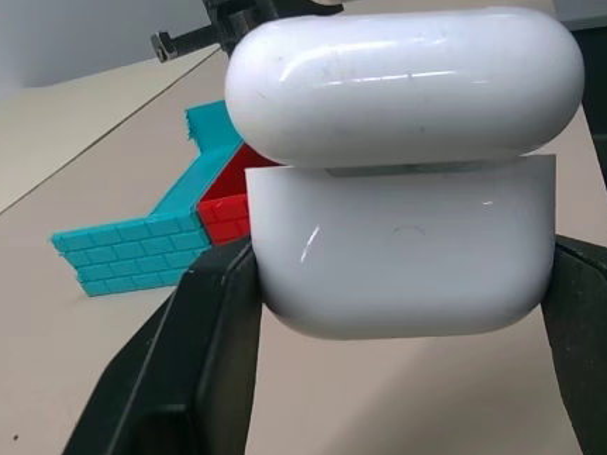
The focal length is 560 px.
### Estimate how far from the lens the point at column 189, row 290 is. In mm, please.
about 76 mm

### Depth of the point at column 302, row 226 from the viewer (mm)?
about 85 mm

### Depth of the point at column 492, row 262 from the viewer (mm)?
about 81 mm

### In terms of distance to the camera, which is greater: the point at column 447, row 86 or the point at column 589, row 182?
the point at column 589, row 182

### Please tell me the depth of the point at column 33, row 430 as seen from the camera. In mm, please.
about 183 mm

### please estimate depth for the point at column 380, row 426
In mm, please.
about 137 mm

